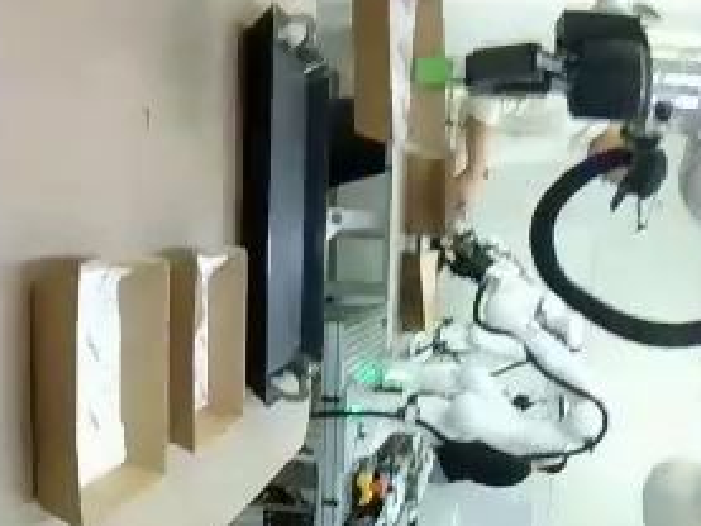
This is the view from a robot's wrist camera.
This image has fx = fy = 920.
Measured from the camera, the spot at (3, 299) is 45cm away.
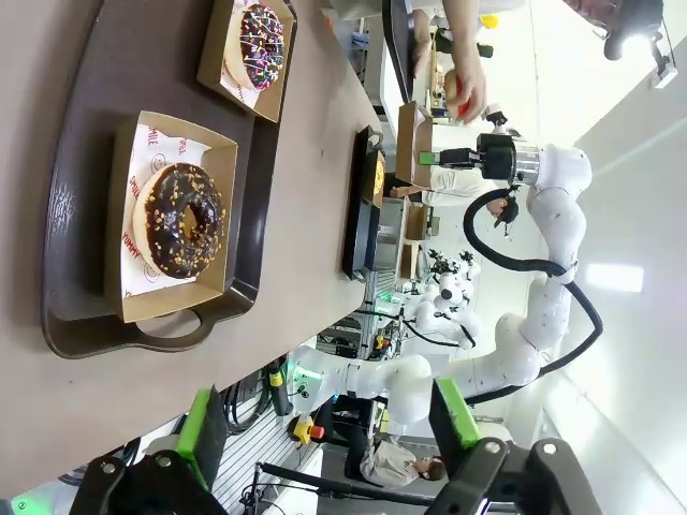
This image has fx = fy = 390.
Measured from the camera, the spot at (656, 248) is 202cm away.
